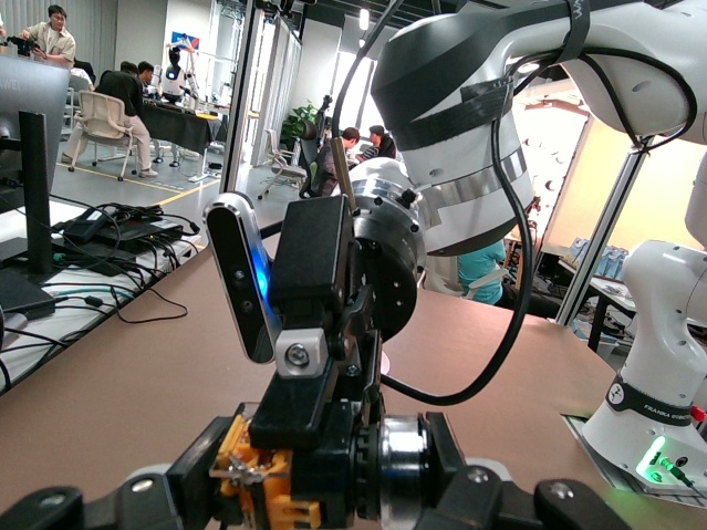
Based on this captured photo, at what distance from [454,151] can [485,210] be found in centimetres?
5.1

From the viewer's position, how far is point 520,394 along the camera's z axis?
0.949m

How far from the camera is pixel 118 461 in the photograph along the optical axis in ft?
1.765

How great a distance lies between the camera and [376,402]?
19.0cm

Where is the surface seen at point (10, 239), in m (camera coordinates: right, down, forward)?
(-0.837, -0.062, 1.046)

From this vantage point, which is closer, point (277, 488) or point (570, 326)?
point (277, 488)

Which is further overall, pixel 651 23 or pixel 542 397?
pixel 542 397

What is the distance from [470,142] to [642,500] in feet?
2.427

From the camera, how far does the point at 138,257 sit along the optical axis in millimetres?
1138

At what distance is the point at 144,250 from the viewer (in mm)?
1184

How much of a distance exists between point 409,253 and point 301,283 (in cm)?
14.3

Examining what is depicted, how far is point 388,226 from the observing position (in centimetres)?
28.3

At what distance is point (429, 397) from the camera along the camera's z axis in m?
0.387

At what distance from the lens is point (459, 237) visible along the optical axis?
33.6 cm

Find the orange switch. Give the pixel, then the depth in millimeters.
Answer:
(267, 486), 115 millimeters

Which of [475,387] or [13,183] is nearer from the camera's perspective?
[475,387]

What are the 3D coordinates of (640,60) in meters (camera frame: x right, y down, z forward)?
(0.218, -0.156, 0.323)

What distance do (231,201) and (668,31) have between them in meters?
0.355
